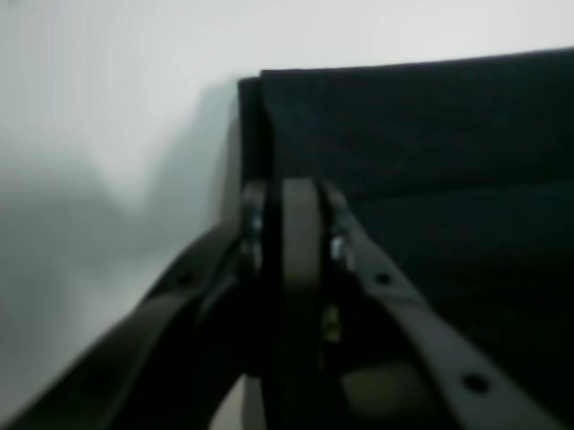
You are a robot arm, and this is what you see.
(1) I want the one farther from the camera, the spot at (380, 54) or the spot at (444, 374).
Solution: the spot at (380, 54)
(2) For the log: distance between the spot at (35, 197) and the spot at (32, 177)?
Solution: 10 millimeters
(3) Next, the distance between the spot at (144, 118) and the spot at (380, 54).
Solution: 107 millimeters
(4) The spot at (144, 118) is how far from the camera?
Solution: 208 millimeters
(5) In this picture, how far from the camera is the spot at (38, 343)?
Solution: 216 millimeters
(6) Camera distance of the spot at (231, 94)?
Solution: 203 millimeters
(7) Give me the range from the camera to the spot at (35, 197).
Solution: 214 millimeters
